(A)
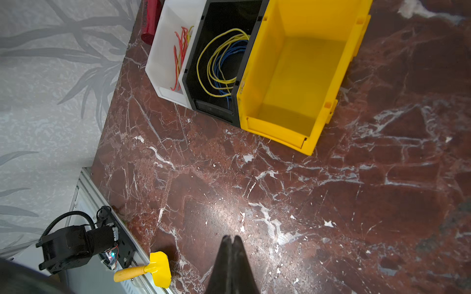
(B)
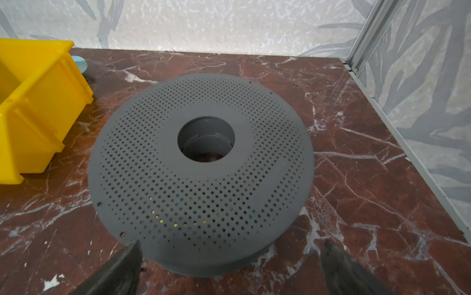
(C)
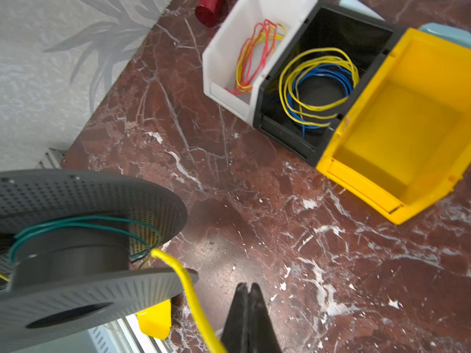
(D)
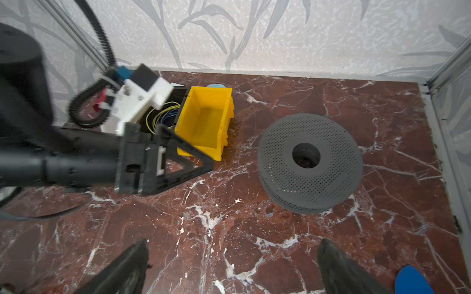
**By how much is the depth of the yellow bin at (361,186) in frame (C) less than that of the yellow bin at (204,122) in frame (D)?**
261 millimetres.

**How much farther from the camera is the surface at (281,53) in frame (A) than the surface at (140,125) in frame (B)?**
118 millimetres.

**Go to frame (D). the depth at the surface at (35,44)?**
121 millimetres.

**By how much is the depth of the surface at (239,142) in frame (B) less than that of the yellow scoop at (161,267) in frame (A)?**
220 millimetres.

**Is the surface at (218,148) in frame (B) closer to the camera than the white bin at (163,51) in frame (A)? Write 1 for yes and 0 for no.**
1

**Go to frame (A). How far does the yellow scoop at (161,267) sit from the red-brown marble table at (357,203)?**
420 millimetres.

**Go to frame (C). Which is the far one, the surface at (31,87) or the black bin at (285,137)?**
The surface at (31,87).

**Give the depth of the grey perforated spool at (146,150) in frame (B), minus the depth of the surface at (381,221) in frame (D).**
-184 millimetres.

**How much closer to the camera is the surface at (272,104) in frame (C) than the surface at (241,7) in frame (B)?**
59 millimetres.

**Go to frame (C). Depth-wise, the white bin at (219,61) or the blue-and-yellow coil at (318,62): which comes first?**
The blue-and-yellow coil.

